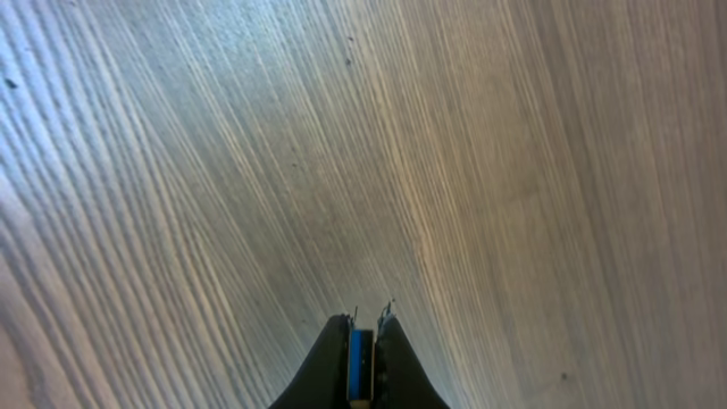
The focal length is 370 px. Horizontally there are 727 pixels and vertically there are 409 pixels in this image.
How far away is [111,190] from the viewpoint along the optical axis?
20.0 cm

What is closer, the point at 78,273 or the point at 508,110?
the point at 78,273

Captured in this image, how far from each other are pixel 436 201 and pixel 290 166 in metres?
0.10

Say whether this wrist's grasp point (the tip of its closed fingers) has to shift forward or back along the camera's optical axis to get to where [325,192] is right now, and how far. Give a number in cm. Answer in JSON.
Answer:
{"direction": "forward", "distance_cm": 13.2}

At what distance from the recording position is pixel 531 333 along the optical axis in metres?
0.28

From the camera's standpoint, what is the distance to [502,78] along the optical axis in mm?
241

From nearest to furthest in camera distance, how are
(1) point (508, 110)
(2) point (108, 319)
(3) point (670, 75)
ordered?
(2) point (108, 319) < (1) point (508, 110) < (3) point (670, 75)

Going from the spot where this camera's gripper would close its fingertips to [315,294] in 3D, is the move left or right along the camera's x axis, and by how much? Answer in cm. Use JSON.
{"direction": "left", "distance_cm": 3.1}

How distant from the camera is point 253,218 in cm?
22.0

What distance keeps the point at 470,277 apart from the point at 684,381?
0.837 ft

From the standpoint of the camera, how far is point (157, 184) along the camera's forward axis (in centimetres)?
20.5

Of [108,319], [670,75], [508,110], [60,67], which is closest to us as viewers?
[60,67]

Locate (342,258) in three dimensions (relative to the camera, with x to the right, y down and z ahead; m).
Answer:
(-0.014, 0.034, 0.237)

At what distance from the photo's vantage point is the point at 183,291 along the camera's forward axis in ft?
0.72

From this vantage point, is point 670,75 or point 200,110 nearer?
point 200,110

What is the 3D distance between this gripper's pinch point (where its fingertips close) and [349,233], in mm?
141

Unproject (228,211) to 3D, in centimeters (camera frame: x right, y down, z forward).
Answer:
(-7.9, 0.4, 21.6)

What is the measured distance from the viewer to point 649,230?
293 mm

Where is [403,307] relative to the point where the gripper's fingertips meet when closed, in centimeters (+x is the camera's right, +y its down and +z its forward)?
(2.8, 3.6, 15.9)

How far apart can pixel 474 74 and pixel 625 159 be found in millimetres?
141

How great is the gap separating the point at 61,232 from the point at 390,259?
189 millimetres

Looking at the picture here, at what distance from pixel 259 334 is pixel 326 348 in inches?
7.03

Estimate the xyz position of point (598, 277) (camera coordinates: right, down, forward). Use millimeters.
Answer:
(185, 57, 290)

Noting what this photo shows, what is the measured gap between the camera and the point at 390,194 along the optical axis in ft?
0.78

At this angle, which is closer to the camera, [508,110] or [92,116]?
[92,116]

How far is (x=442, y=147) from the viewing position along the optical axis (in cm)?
23.9

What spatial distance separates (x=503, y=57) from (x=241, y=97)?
167 millimetres
